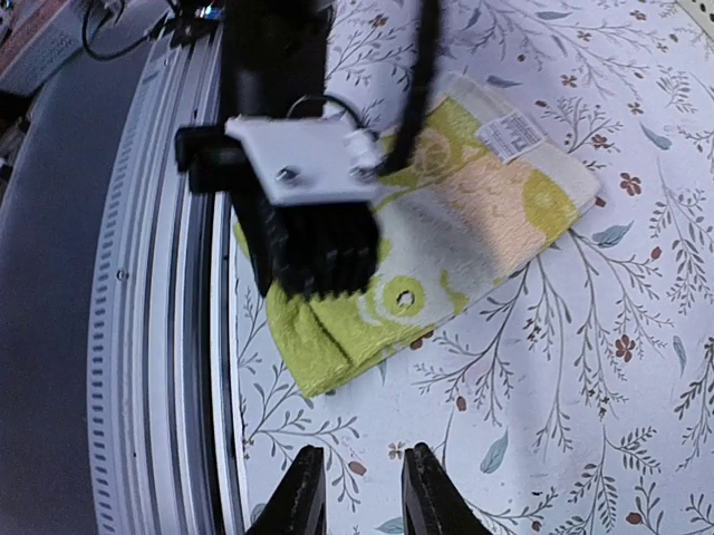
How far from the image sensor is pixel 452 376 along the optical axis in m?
0.200

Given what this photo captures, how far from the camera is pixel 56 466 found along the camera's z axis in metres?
0.259

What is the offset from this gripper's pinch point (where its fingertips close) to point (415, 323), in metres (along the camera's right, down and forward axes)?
(0.029, -0.021, 0.109)

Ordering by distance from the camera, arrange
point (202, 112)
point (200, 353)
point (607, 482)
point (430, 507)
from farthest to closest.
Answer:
1. point (202, 112)
2. point (200, 353)
3. point (607, 482)
4. point (430, 507)

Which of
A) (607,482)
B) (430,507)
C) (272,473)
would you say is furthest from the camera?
(272,473)

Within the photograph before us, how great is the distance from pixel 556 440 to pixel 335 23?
38.2cm

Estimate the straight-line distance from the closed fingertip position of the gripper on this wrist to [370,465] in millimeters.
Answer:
121

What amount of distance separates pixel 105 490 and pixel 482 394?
0.313m

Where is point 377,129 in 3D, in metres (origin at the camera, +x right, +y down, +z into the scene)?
(0.013, -0.097, 0.263)

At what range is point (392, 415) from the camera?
203mm

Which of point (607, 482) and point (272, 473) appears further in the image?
point (272, 473)

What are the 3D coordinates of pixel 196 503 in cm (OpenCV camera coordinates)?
(-11.6, 17.0, 21.8)

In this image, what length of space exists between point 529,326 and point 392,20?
0.285 m

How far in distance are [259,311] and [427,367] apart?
11.5 cm

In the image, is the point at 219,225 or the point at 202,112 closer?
the point at 219,225

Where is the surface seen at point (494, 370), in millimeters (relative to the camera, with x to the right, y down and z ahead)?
(74, 58, 194)

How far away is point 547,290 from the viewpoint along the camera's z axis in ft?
0.651

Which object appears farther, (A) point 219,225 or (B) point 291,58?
(A) point 219,225

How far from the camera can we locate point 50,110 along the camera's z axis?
49.0cm

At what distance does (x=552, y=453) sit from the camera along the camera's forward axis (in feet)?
0.561

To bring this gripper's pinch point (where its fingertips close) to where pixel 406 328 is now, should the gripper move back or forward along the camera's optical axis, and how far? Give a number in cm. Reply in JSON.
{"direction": "forward", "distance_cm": 10.9}

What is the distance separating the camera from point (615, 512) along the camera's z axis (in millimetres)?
148

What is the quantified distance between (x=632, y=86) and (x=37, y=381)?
2.044ft

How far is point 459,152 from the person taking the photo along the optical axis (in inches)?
8.78

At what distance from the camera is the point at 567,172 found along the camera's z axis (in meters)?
0.192

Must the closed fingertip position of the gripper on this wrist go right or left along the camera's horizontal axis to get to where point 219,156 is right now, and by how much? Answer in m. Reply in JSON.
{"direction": "left", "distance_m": 0.063}

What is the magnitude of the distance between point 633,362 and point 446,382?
0.110 metres
